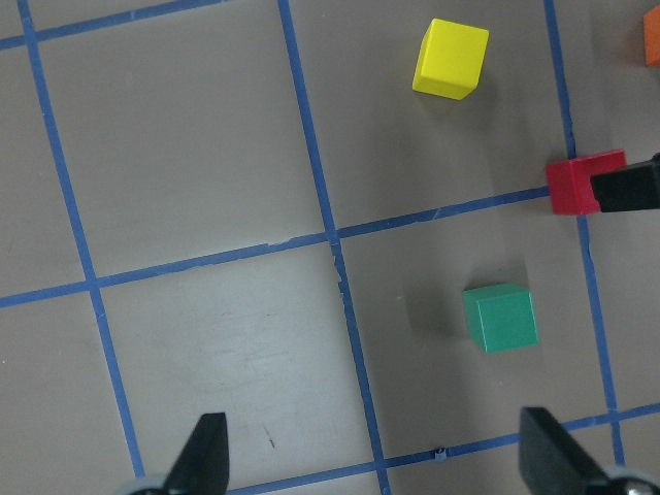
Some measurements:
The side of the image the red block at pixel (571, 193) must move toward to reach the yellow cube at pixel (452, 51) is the left.
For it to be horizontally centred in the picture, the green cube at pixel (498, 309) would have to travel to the left.
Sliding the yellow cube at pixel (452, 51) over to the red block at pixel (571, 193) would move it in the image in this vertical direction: down.
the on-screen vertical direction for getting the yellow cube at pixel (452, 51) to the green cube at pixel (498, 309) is down
